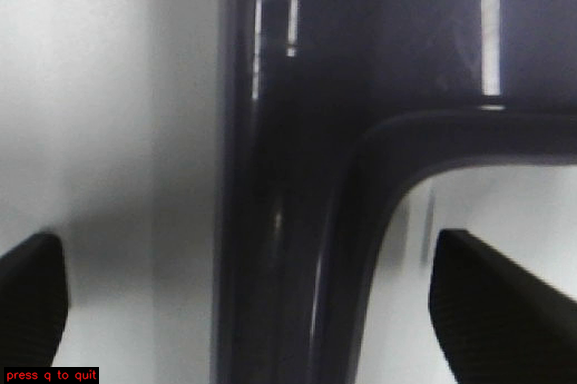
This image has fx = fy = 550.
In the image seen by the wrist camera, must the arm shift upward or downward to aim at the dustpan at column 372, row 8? up
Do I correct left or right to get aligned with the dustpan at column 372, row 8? right
